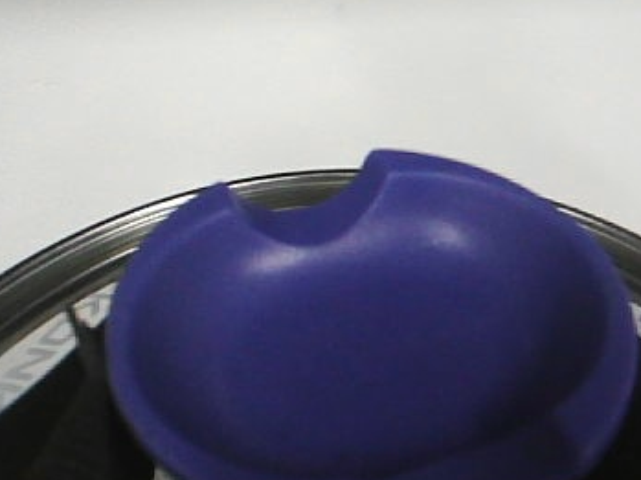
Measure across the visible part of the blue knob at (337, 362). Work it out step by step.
True span ≈ 5.6 cm
Edge pixels: (122, 408), (627, 301)
Apparent span = √((627 - 122)² + (408 - 301)²) = 516 px
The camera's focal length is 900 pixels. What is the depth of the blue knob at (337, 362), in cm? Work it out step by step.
Distance = focal length × true span / apparent span = 900 × 5.6 / 516 = 9.8 cm
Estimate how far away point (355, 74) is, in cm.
41.2
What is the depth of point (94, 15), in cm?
37.8
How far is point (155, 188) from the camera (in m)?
0.420
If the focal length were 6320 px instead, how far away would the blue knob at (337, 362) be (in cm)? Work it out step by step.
Distance = focal length × true span / apparent span = 6320 × 5.6 / 516 = 68.6 cm
